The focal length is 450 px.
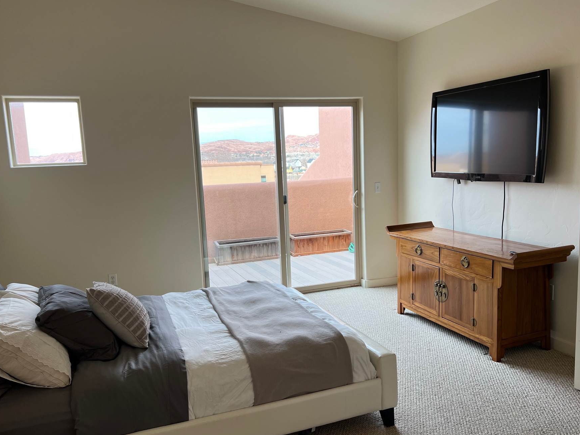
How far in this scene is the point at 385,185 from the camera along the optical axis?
506 cm

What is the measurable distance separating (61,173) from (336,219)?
274cm

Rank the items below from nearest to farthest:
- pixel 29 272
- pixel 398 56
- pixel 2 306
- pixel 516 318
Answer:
pixel 2 306, pixel 516 318, pixel 29 272, pixel 398 56

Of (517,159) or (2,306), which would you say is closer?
(2,306)

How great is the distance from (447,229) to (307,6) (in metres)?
2.47

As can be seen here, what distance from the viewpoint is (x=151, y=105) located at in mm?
4110

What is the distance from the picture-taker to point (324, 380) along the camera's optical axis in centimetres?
230

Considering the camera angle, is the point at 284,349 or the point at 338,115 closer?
the point at 284,349

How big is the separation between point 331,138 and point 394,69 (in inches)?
39.9

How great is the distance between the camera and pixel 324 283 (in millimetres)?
5039

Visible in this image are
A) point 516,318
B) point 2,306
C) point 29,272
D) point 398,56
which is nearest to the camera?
point 2,306

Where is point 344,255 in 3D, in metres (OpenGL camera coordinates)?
(0.62, -0.43, -5.11)

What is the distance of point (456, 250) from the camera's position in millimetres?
3418

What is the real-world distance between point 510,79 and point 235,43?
7.99 feet

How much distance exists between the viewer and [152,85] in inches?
162

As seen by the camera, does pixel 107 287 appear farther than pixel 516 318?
No

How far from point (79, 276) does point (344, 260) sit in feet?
8.88

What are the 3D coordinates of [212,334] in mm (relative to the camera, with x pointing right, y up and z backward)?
(-428, -647, -2499)

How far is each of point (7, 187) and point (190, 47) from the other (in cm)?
197

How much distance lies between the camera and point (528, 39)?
3.39 m

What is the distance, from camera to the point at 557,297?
3316 millimetres

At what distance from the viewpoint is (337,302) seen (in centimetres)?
460

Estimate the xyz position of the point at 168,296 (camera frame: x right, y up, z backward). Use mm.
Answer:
(-864, -566, -3223)
